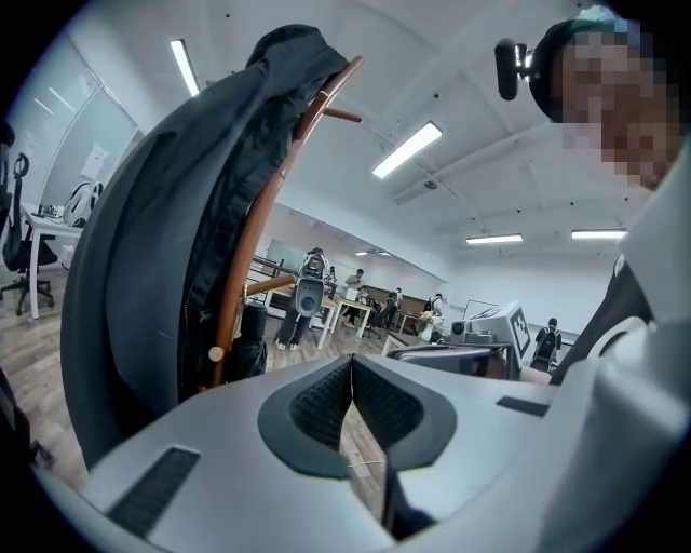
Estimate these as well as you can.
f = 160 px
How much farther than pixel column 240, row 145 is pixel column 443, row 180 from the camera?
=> Depth difference is 2.40 m.
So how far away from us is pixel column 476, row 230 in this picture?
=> It's 3.42 m away.
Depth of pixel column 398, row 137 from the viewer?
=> Approximately 2.18 m.
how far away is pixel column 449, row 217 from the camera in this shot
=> Depth: 3.53 m.
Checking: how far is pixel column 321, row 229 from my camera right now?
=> Its depth is about 4.16 m.
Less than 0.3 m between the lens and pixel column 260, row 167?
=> yes
